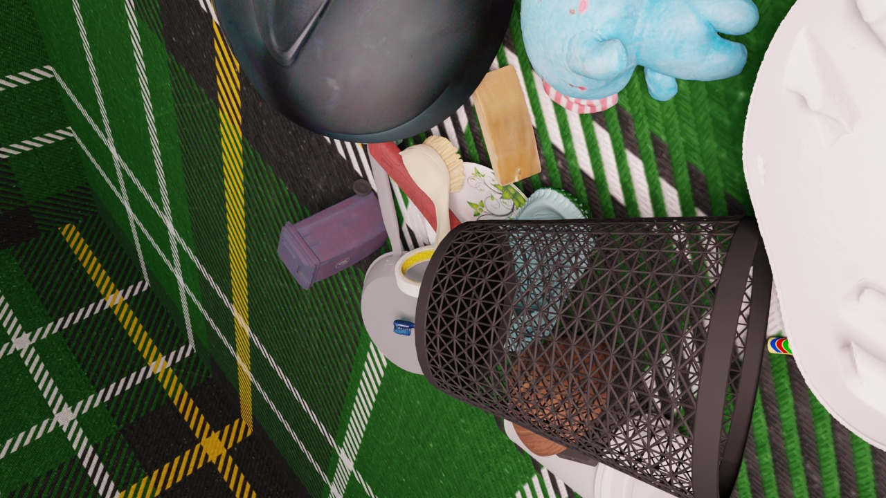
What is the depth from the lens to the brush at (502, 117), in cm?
66.6
